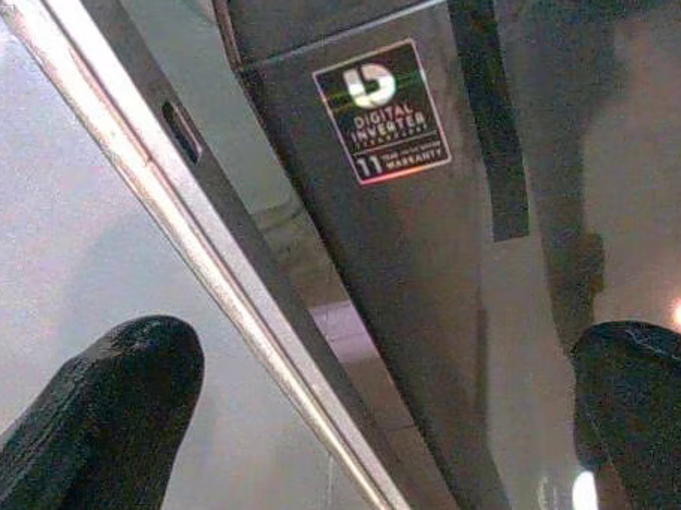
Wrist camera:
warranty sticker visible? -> Yep
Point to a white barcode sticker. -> Not found
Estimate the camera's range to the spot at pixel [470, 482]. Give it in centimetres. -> ~51.7 cm
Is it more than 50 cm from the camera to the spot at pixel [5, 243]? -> Nope
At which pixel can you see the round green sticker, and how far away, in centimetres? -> Round green sticker not found
